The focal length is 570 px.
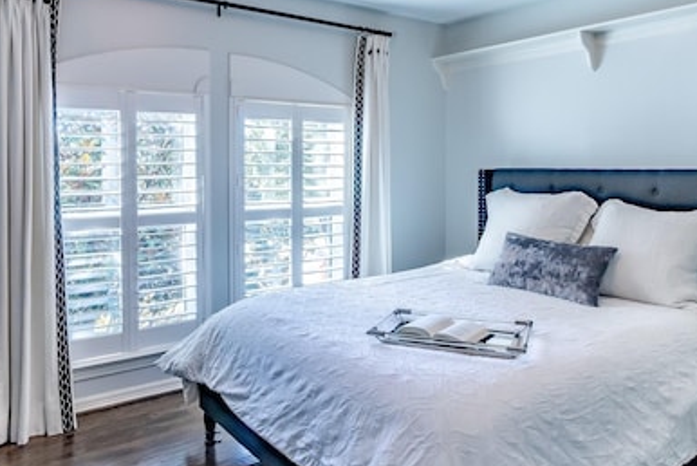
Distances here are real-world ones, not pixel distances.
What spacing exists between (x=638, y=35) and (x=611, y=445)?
2.54 meters

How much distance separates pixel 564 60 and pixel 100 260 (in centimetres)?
317

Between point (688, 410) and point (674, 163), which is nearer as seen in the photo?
point (688, 410)

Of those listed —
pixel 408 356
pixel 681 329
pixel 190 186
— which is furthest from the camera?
pixel 190 186

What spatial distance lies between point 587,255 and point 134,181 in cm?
242

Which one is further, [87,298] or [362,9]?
[362,9]

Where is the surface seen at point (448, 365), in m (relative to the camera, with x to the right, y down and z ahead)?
(0.32, 0.42, 1.90)

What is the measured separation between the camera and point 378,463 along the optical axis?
169 centimetres

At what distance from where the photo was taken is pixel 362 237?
4.11 metres

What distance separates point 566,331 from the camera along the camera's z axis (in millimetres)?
2284

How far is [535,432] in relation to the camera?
1.69 m

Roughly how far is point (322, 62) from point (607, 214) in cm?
206

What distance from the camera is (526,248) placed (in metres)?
3.11

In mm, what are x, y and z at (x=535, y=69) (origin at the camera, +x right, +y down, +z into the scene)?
(1301, -1152, 3973)

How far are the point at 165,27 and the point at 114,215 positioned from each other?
1137 mm

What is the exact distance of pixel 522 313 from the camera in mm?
2566

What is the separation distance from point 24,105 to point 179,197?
0.96m

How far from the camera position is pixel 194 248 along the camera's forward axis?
3399mm

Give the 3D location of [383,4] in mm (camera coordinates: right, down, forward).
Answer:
(245, -1626, 3937)

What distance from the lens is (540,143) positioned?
158 inches

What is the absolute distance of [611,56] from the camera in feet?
11.6

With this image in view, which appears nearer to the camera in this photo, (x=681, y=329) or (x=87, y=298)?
(x=681, y=329)

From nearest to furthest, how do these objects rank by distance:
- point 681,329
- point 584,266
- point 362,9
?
point 681,329, point 584,266, point 362,9
